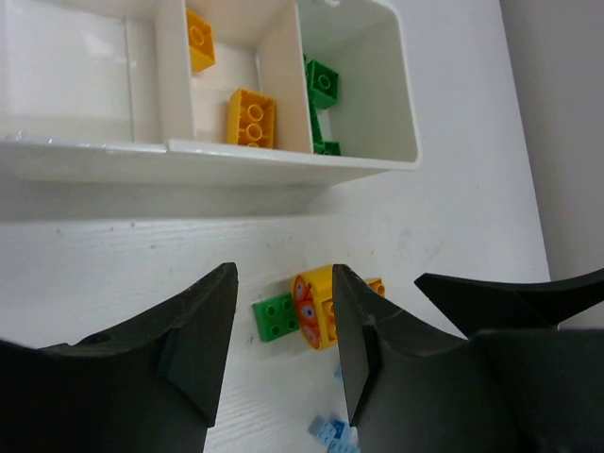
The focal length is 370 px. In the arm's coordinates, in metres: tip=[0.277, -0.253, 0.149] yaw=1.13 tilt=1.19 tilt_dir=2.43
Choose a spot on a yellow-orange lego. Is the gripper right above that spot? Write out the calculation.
Yellow-orange lego: pixel (250, 127)
Where the gripper would land: (185, 291)
Offset right in the image ~ 0.034 m
Offset up in the image ~ 0.124 m
Image right, in the arm's axes = (cos(yaw), sin(yaw)) = (cos(1.13), sin(1.13)) = (0.427, 0.904)
Image up, in the arm's axes = (-sin(yaw), cos(yaw)) = (-0.904, 0.427)
Move = offset right * image right + offset up * image up = 0.034 * (0.427, 0.904) + 0.124 * (-0.904, 0.427) = (-0.098, 0.084) m
Goal = tip + move = (0.277, -0.253) + (-0.098, 0.084) = (0.179, -0.169) m
Length of the move = sqrt((-0.098)**2 + 0.084**2) = 0.129 m
Lined up (within 0.02 m)? 0.129 >= 0.02, so no
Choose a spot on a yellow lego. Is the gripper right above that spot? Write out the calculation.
Yellow lego: pixel (311, 287)
Where the gripper would land: (185, 291)
Offset right in the image ~ 0.084 m
Offset up in the image ~ 0.003 m
Image right, in the arm's axes = (cos(yaw), sin(yaw)) = (cos(1.13), sin(1.13)) = (0.427, 0.904)
Image up, in the arm's axes = (-sin(yaw), cos(yaw)) = (-0.904, 0.427)
Move = offset right * image right + offset up * image up = 0.084 * (0.427, 0.904) + 0.003 * (-0.904, 0.427) = (0.033, 0.077) m
Goal = tip + move = (0.277, -0.253) + (0.033, 0.077) = (0.310, -0.176) m
Length of the move = sqrt(0.033**2 + 0.077**2) = 0.084 m
Lined up (within 0.02 m)? 0.084 >= 0.02, so no
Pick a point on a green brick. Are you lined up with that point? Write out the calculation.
Green brick: pixel (276, 311)
Where the gripper would land: (185, 291)
Offset right in the image ~ 0.069 m
Offset up in the image ~ -0.015 m
Image right, in the arm's axes = (cos(yaw), sin(yaw)) = (cos(1.13), sin(1.13)) = (0.427, 0.904)
Image up, in the arm's axes = (-sin(yaw), cos(yaw)) = (-0.904, 0.427)
Move = offset right * image right + offset up * image up = 0.069 * (0.427, 0.904) + (-0.015) * (-0.904, 0.427) = (0.043, 0.056) m
Goal = tip + move = (0.277, -0.253) + (0.043, 0.056) = (0.320, -0.197) m
Length of the move = sqrt(0.043**2 + 0.056**2) = 0.071 m
Lined up (within 0.02 m)? 0.071 >= 0.02, so no
